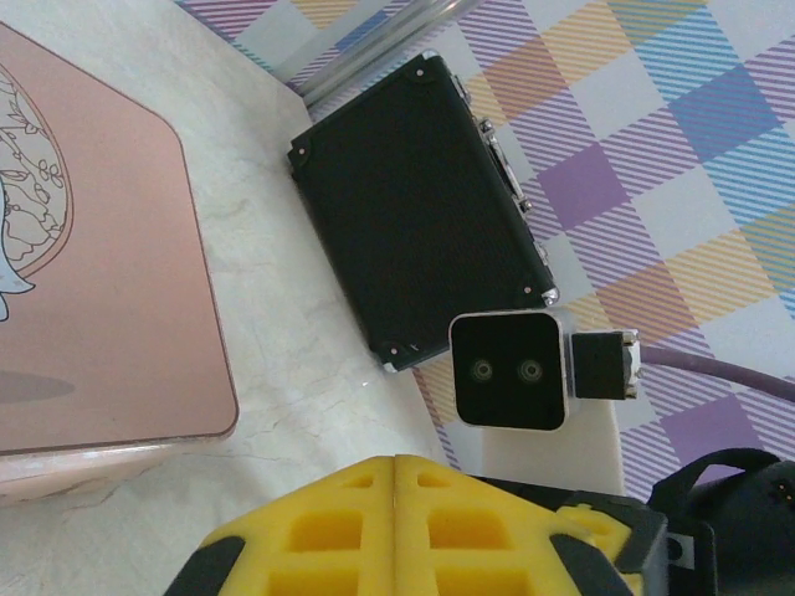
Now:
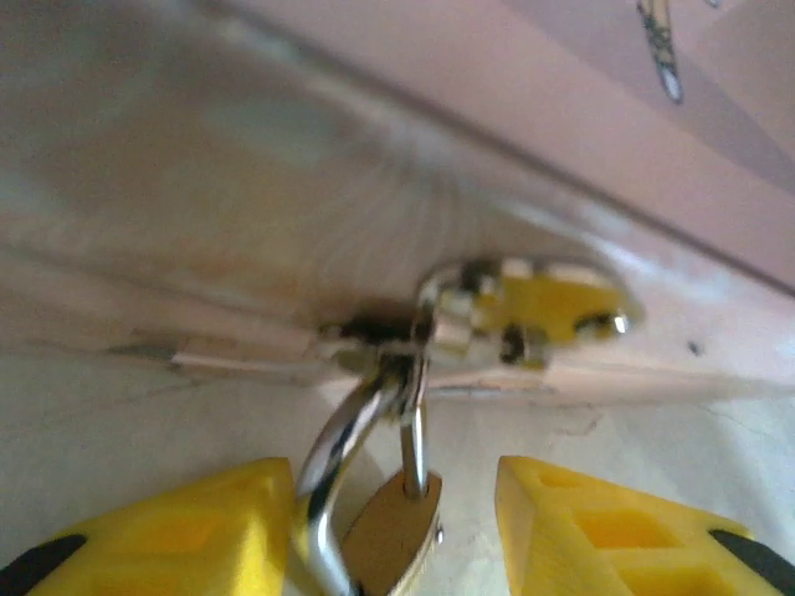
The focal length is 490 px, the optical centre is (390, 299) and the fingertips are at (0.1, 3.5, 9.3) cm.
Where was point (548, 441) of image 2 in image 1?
[62, 518]
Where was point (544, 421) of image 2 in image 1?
[57, 505]
